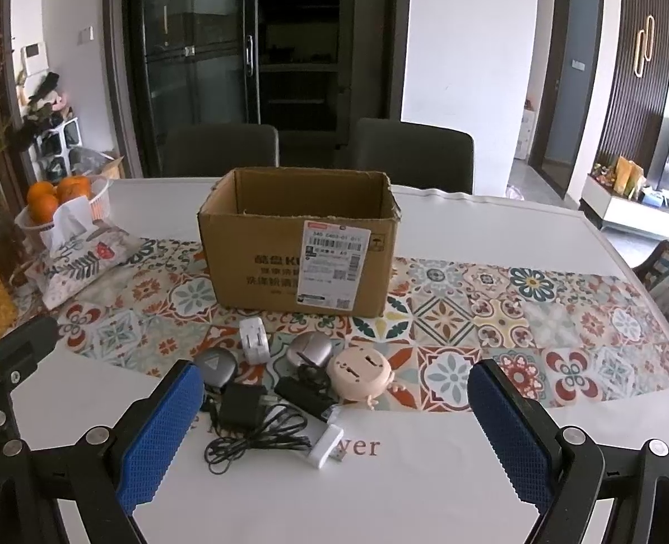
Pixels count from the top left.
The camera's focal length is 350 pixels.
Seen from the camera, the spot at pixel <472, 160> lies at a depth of 36.4 inches.
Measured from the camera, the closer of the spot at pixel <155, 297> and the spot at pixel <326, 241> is the spot at pixel <326, 241>.
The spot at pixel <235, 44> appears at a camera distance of 55.7 inches.
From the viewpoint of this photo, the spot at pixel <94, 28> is 47.6 inches away.
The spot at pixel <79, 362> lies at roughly 15.0 inches from the camera.
